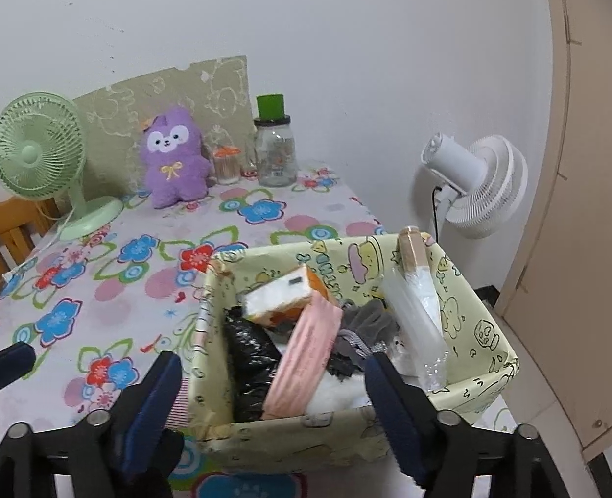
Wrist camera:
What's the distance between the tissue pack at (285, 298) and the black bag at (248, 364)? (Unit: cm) Roughly 5.4 cm.
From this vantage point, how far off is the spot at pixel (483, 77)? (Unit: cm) Around 68.1 cm.
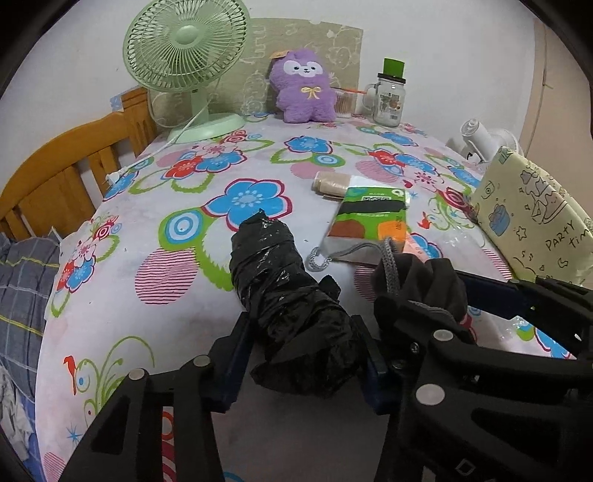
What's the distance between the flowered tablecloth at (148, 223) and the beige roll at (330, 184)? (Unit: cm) Roughly 18.5 cm.
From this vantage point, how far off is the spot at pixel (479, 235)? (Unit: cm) Around 19.5 cm.
